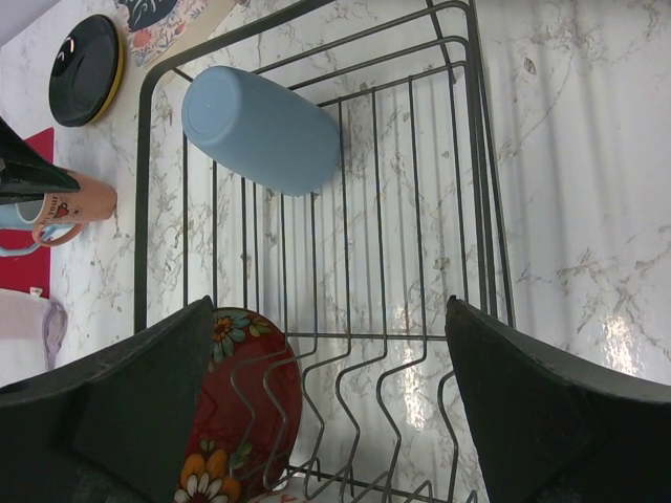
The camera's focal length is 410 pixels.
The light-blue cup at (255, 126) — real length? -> It's about 0.122 m long.
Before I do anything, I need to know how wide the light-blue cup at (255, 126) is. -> Probably around 0.066 m.
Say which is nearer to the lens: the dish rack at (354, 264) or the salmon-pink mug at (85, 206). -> The dish rack is closer to the camera.
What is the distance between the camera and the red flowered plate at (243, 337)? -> 0.323 m or so.
